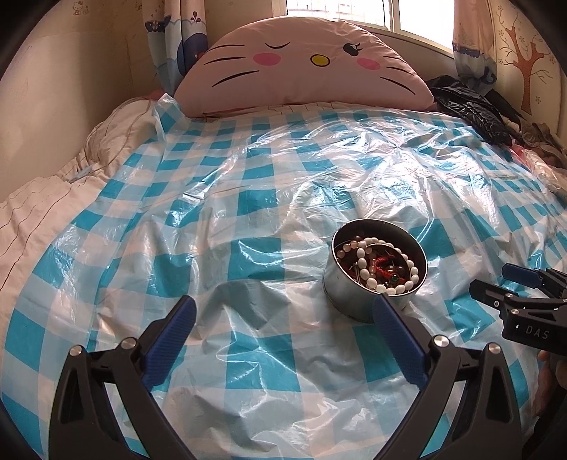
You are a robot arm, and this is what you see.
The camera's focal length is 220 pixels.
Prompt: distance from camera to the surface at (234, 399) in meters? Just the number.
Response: 0.117

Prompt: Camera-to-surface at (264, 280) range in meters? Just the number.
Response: 0.203

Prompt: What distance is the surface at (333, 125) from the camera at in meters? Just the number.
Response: 0.569

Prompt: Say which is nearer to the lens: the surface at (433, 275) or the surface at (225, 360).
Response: surface at (225, 360)

